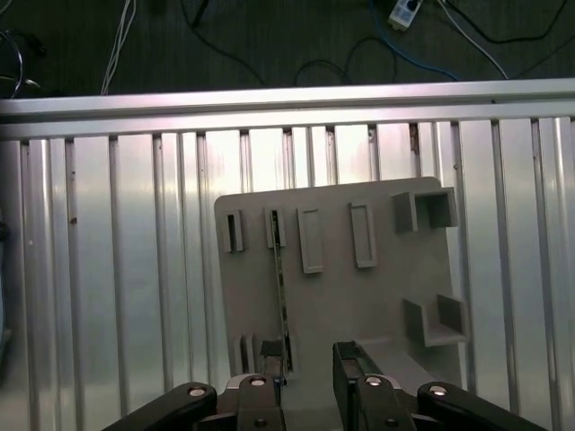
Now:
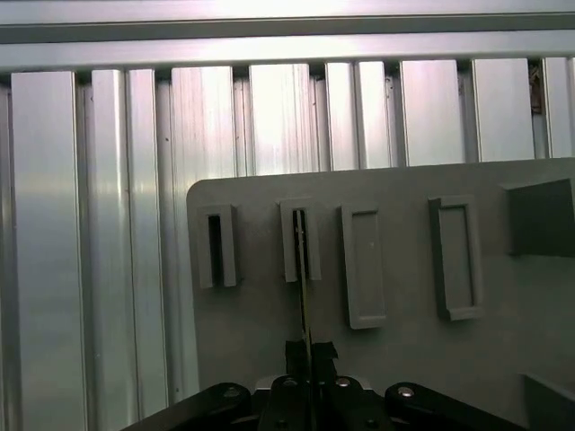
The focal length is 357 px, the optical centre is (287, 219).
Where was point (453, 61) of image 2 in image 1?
[365, 125]
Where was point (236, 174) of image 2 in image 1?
[242, 190]
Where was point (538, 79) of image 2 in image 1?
[416, 134]
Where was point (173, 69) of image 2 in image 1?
[206, 132]
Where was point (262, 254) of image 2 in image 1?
[256, 233]
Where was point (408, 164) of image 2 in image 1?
[338, 182]
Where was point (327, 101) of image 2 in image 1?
[293, 148]
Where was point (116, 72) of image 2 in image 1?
[175, 134]
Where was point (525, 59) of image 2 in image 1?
[407, 123]
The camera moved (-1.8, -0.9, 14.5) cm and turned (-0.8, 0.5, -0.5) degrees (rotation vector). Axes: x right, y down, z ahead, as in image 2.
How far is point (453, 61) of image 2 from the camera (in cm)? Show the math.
Match in image 1: (365, 125)
Lens distortion: small
Corrected for the turn = (365, 125) rotated by (0.8, -0.5, 0.5) degrees = (363, 121)
Shift in x = 363 - 453 = -90 px
Pixels from centre = 363 - 287 = 76 px
Depth = (focal length × move right - pixels from centre × move ahead) / shift = (357 × (-1.8) - 76 × 14.5) / (-90) = (-642.6 - 1102) / (-90) = -1744.6 / (-90) = 19.4 cm
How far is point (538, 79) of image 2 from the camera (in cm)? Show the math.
Match in image 1: (416, 134)
Lens distortion: small
Corrected for the turn = (416, 134) rotated by (0.8, -0.5, 0.5) degrees = (414, 130)
Shift in x = 414 - 538 = -124 px
Pixels from centre = 414 - 287 = 127 px
Depth = (focal length × move right - pixels from centre × move ahead) / shift = (357 × (-1.8) - 127 × 14.5) / (-124) = (-642.6 - 1841.5) / (-124) = -2484.1 / (-124) = 20.0 cm
